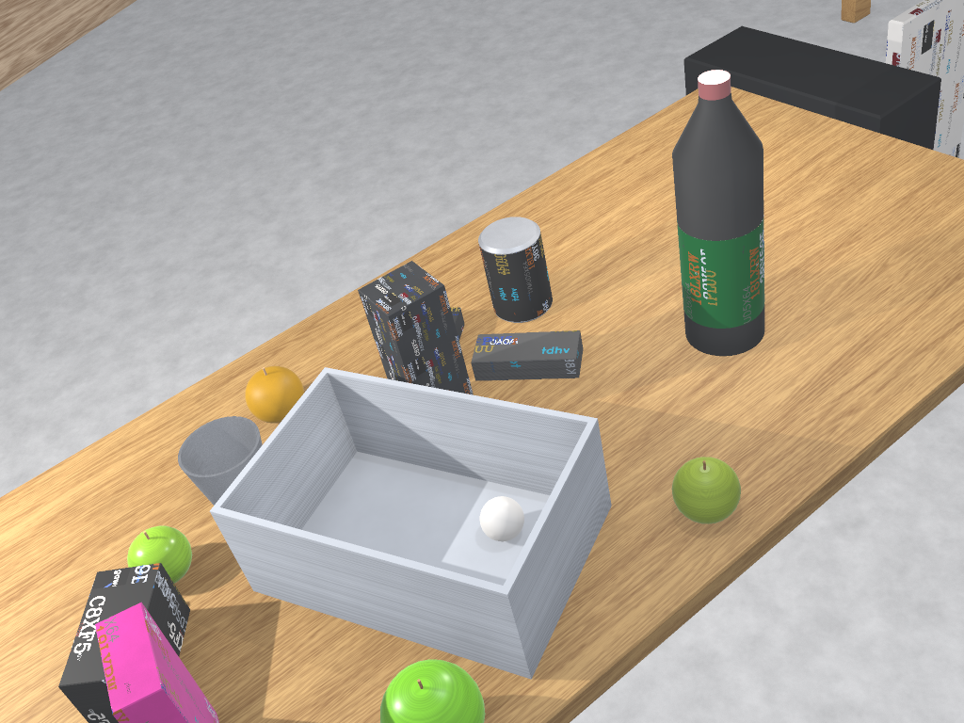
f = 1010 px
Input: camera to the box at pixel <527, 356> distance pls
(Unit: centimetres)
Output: Around 112.9 centimeters.
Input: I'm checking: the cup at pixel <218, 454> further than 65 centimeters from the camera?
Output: Yes
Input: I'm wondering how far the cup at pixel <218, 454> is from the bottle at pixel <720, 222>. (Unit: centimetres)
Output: It comes to 58.0 centimeters.
